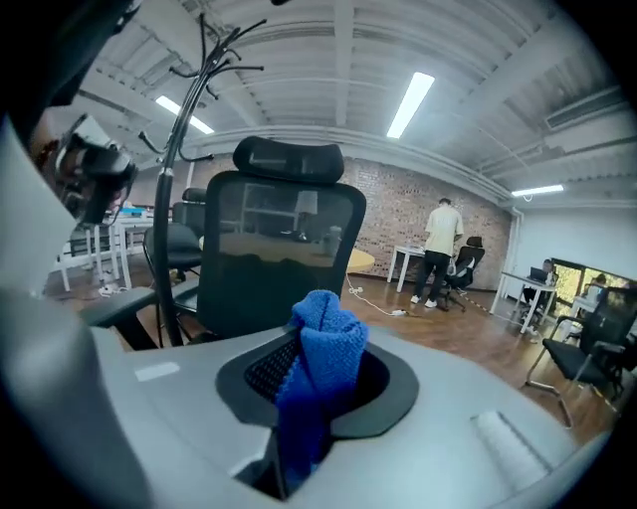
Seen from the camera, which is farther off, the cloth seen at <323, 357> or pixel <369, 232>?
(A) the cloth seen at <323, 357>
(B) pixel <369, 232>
(B)
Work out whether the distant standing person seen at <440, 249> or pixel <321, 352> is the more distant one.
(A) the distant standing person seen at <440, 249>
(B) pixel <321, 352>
(A)
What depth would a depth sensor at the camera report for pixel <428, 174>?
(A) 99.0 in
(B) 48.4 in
(A)
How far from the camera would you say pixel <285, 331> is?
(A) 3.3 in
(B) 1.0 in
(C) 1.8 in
(A)
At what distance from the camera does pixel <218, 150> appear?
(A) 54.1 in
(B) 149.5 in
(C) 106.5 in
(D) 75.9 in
(C)
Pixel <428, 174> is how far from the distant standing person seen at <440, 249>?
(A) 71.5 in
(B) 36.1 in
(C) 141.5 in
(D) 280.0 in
(A)
